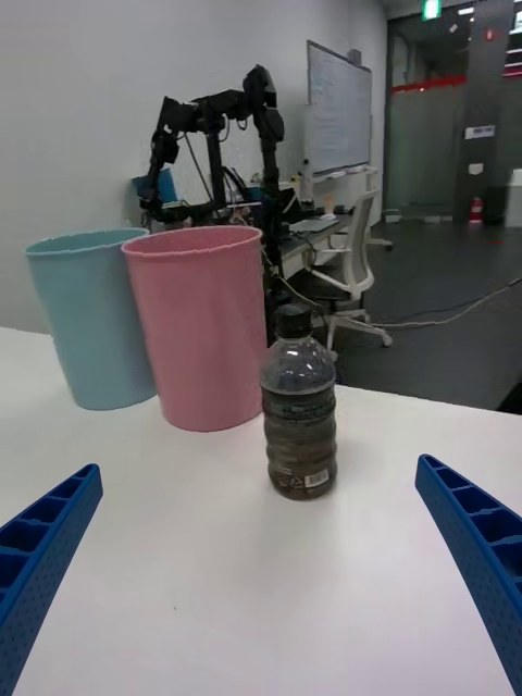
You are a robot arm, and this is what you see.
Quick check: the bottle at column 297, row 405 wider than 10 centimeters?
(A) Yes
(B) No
B
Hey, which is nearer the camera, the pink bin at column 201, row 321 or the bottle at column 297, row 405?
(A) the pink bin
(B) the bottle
B
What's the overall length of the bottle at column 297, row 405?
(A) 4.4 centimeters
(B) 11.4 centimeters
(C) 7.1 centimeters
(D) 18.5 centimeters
D
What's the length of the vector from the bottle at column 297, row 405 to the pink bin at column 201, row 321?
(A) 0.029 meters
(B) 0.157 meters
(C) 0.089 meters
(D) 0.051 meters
B
